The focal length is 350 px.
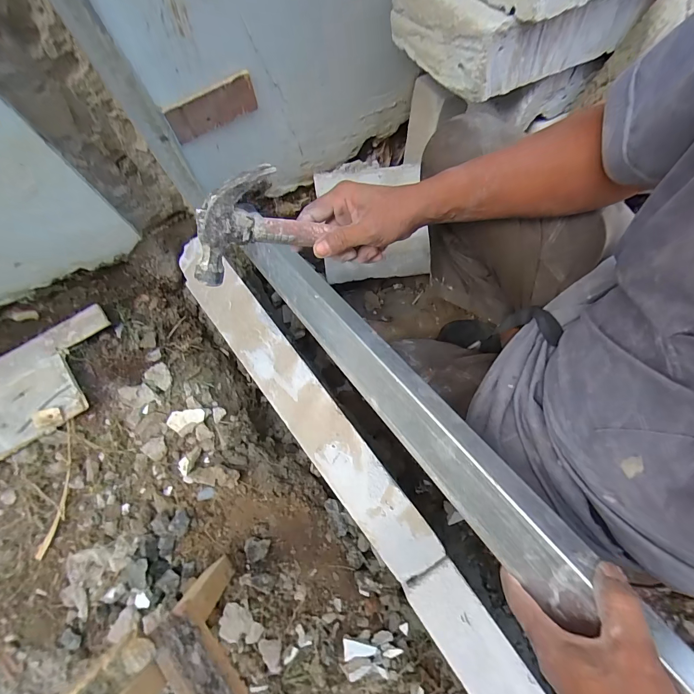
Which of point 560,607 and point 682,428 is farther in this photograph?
point 560,607

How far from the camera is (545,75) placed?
435 millimetres

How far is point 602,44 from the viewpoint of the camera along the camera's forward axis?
0.438 metres

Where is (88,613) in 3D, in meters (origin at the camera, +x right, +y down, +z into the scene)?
(-0.468, 0.483, 0.620)

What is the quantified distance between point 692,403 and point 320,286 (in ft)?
1.294

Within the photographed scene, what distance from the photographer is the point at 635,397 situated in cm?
25.1

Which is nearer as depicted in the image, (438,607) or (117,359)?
(438,607)

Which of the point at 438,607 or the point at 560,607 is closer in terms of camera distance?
the point at 560,607

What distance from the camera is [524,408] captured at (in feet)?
1.362

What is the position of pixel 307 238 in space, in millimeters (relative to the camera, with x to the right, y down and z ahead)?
(-41, -111, 362)

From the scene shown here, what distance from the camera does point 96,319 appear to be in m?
0.686

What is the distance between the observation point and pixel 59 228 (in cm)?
50.6

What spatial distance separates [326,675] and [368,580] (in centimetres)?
15.7

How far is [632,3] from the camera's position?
1.338 ft

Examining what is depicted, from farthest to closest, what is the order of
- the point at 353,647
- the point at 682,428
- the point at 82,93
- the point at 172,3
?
the point at 353,647
the point at 82,93
the point at 172,3
the point at 682,428

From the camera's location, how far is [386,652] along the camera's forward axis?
59.1 centimetres

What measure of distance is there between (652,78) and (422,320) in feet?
1.633

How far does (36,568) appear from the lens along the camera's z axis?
650 millimetres

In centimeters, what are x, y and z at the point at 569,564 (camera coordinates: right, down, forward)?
(17.6, 17.2, 27.4)

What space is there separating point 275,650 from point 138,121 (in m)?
0.817

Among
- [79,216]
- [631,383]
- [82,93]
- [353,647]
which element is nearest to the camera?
[631,383]

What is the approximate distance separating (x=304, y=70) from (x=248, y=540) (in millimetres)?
779

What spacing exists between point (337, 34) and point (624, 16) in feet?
1.125
